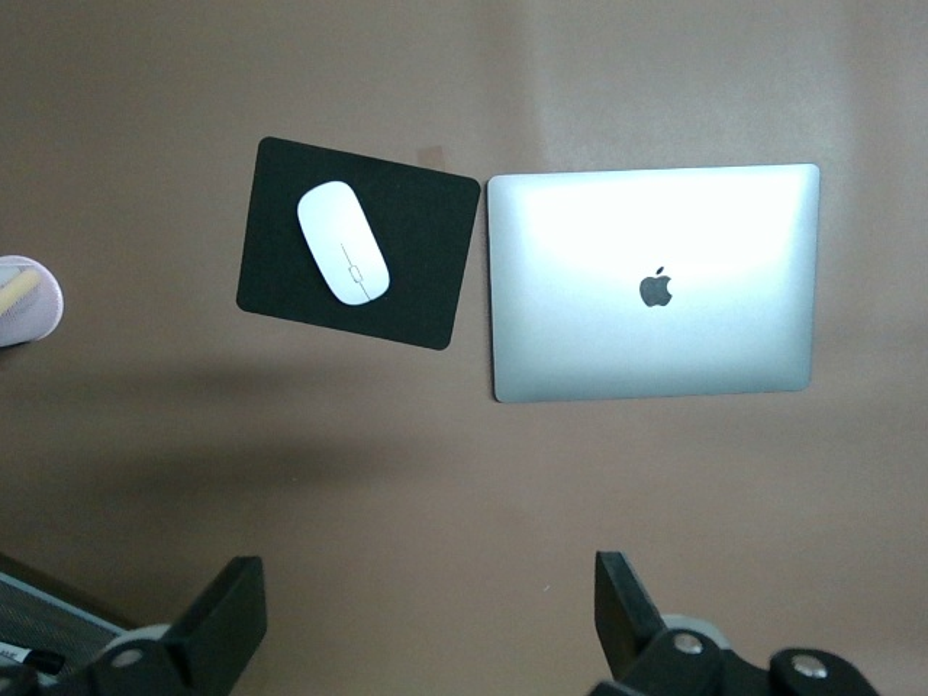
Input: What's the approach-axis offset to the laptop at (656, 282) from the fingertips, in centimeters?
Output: 36.9 cm
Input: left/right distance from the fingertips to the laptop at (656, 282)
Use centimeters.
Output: right 18.5 cm
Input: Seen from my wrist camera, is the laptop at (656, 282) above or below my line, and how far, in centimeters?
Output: up 9.8 cm
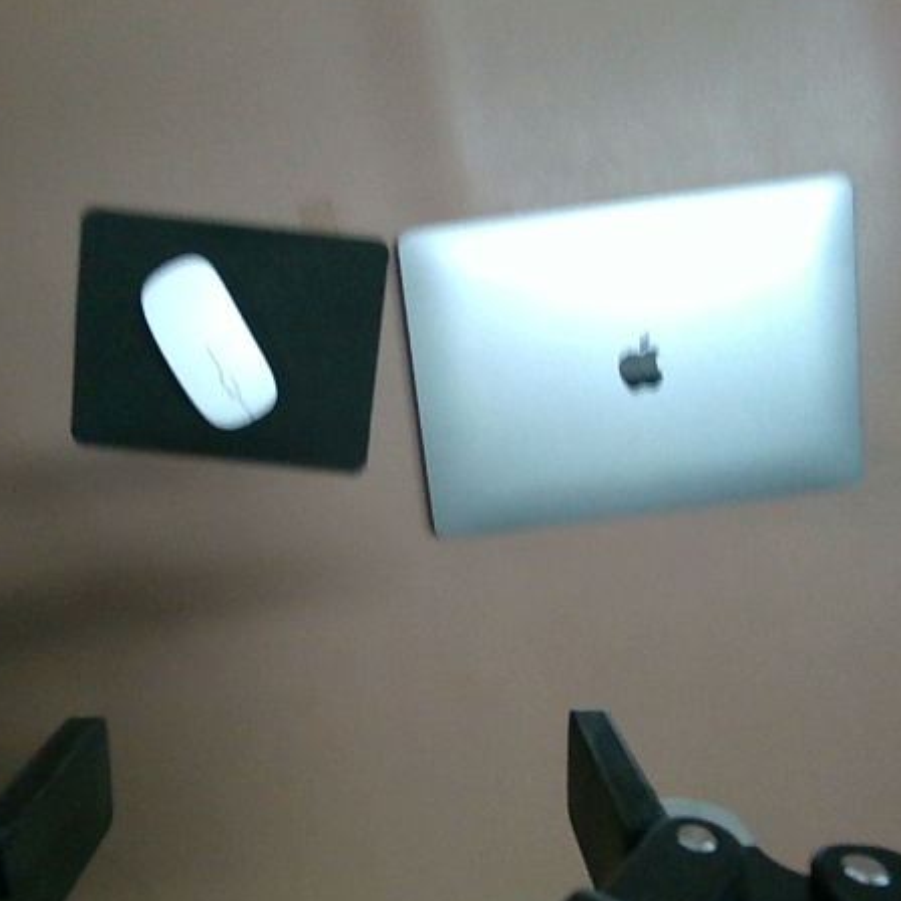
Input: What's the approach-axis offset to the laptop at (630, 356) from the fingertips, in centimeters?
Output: 37.4 cm
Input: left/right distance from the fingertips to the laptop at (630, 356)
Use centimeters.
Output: right 17.1 cm
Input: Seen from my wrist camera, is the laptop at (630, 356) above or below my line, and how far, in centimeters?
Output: up 8.4 cm
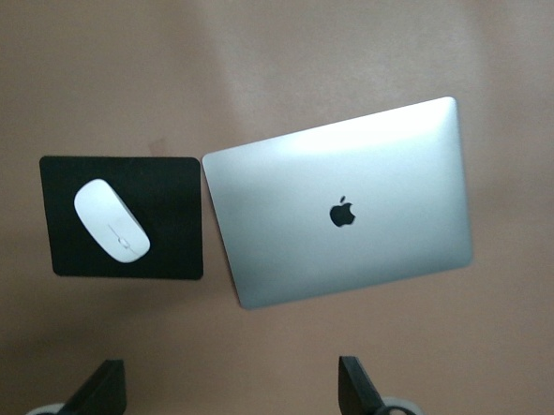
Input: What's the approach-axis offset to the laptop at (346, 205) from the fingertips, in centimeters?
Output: 29.3 cm
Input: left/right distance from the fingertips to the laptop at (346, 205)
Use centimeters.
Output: right 12.0 cm
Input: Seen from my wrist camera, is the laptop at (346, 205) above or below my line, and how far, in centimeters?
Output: up 6.6 cm
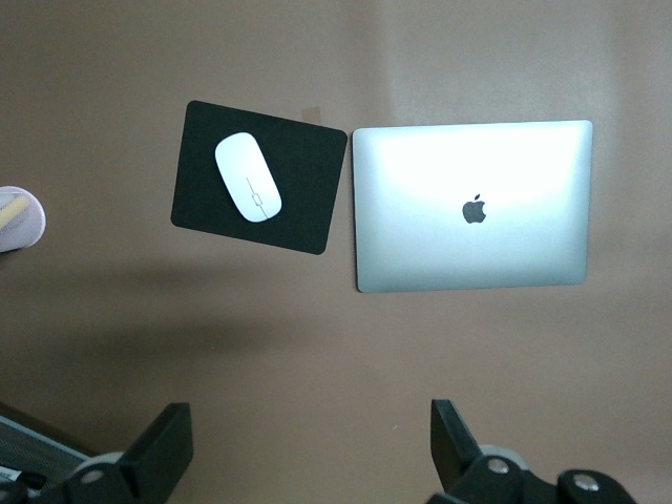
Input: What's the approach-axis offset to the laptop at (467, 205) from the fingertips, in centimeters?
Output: 36.9 cm
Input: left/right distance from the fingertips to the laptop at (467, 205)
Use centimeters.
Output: right 17.5 cm
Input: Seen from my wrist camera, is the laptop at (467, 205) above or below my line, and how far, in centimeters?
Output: up 9.6 cm
